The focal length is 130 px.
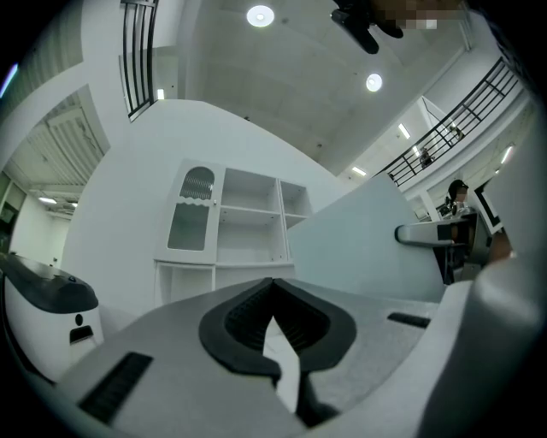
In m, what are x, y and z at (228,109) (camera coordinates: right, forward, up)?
(-1.299, 2.993, 3.134)

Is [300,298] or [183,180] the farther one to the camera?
[183,180]

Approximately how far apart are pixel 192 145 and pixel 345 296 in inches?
60.88

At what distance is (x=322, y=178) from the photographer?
1769mm

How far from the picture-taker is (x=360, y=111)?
2.961 metres

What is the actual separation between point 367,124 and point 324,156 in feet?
6.672

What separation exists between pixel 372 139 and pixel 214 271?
5474mm

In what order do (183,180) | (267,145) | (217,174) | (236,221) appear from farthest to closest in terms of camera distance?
(267,145)
(236,221)
(217,174)
(183,180)

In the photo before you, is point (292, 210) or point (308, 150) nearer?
point (292, 210)

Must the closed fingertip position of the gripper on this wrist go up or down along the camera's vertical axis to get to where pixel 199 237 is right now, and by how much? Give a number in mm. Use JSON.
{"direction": "down", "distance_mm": 43}

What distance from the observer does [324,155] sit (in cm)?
479.1

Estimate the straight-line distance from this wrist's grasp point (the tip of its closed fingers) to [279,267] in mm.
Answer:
894

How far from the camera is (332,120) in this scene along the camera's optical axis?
136.31 inches

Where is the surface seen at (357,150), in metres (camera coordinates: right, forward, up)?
(2.982, 3.794, 2.400)

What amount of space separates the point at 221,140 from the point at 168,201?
1.045 m

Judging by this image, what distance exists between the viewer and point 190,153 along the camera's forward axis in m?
1.026

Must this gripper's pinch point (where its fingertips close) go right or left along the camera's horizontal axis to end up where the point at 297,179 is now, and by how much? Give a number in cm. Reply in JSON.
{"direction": "right", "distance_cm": 27.2}

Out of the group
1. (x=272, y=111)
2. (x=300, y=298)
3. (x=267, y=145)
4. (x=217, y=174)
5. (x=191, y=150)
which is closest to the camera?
(x=300, y=298)

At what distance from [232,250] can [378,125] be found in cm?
540.5

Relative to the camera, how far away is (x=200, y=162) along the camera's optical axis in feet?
2.435

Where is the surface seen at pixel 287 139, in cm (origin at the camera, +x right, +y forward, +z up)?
(49.5, 410.0, 272.6)

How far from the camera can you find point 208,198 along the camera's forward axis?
0.677m

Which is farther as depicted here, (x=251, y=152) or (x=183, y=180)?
(x=251, y=152)

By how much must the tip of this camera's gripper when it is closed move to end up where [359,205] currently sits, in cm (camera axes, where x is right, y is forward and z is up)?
(13.6, 8.3, 7.4)

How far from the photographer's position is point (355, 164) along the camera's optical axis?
14.541 feet

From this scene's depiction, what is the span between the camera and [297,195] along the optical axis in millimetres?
1181

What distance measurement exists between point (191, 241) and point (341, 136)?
5.385 m
